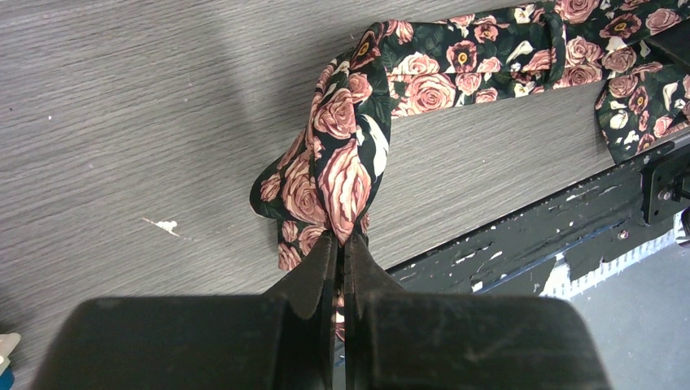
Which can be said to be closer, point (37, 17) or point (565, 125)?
point (37, 17)

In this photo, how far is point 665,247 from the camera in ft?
1.316

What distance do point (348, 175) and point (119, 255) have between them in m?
0.170

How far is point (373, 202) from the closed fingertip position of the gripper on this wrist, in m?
0.117

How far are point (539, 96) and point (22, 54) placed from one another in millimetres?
335

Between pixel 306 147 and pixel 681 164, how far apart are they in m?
0.411

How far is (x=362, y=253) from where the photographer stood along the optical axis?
0.381 feet

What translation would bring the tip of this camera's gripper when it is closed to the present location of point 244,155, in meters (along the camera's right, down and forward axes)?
(-0.061, -0.044, 0.073)

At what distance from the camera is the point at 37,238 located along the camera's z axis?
0.199m

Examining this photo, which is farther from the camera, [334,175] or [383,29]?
[383,29]

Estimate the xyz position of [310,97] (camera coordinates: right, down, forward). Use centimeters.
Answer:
(-2.2, -6.4, 22.4)

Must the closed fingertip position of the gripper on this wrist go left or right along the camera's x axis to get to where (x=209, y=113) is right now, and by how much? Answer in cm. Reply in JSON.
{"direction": "left", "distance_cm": 7.8}

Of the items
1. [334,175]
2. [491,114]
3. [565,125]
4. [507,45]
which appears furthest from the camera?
[565,125]

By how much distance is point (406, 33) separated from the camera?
0.728 feet

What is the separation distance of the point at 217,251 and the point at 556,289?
33.4 centimetres

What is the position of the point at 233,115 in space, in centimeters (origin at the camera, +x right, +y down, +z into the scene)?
(-6.8, -4.9, 21.3)

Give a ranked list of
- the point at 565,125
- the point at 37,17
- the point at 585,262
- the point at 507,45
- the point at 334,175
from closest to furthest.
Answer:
1. the point at 334,175
2. the point at 37,17
3. the point at 507,45
4. the point at 565,125
5. the point at 585,262

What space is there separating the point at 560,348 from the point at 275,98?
0.689ft

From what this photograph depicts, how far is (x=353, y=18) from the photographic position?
21.7cm

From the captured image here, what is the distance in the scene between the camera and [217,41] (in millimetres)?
198

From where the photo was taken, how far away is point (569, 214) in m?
0.336

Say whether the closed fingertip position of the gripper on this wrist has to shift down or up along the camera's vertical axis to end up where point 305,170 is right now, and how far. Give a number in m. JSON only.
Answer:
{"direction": "up", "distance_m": 0.030}

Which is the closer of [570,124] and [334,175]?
[334,175]

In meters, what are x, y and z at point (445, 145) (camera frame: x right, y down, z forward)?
(0.076, -0.040, 0.267)

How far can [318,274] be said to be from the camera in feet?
0.316

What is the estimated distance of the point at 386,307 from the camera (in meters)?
0.034

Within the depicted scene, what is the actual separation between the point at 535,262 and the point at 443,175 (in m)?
0.149
